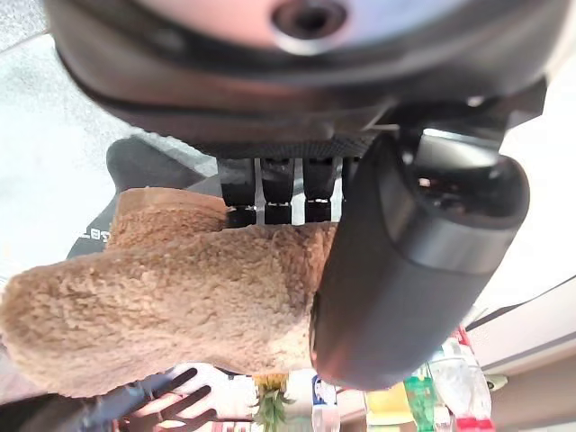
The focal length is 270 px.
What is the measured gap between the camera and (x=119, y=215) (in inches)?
5.38

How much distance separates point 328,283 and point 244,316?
0.04 metres

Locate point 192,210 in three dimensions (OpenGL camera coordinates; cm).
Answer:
(-5.3, 0.9, -13.2)

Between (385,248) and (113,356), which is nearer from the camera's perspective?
(385,248)

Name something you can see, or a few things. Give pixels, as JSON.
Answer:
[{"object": "fuzzy cloth", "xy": [171, 306]}]

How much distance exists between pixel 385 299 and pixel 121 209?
5.34 inches

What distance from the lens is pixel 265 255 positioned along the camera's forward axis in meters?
0.10

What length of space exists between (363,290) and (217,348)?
6.4 centimetres

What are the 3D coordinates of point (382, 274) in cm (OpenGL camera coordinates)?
(1.9, -1.1, -6.4)

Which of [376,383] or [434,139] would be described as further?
[376,383]

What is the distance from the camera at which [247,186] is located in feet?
0.41

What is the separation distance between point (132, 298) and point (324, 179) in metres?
0.09

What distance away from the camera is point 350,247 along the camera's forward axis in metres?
0.07

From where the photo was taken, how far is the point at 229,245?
0.10 m

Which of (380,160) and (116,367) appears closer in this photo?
(380,160)

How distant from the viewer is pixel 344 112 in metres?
0.06

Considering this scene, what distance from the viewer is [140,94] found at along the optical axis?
0.05m

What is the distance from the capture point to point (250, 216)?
13.7cm
